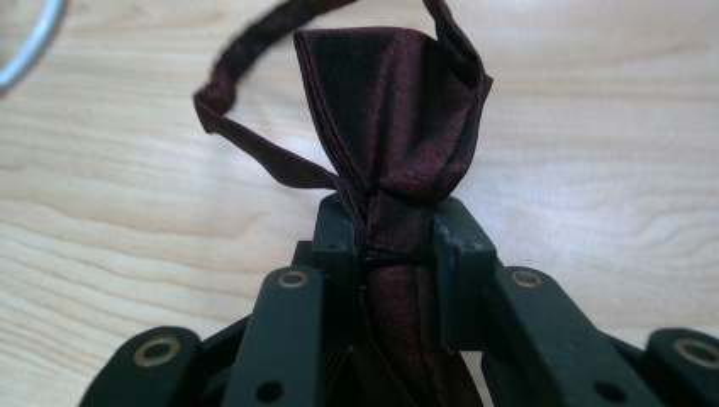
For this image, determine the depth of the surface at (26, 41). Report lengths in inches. roughly 7.9 inches
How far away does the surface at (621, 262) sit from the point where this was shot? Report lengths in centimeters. roughly 13.0 centimeters
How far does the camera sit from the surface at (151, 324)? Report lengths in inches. roughly 6.2 inches
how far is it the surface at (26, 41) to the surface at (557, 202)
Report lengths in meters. roughly 0.279 meters
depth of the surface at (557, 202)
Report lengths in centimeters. roughly 13.8 centimeters
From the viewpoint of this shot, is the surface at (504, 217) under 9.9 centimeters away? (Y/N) N
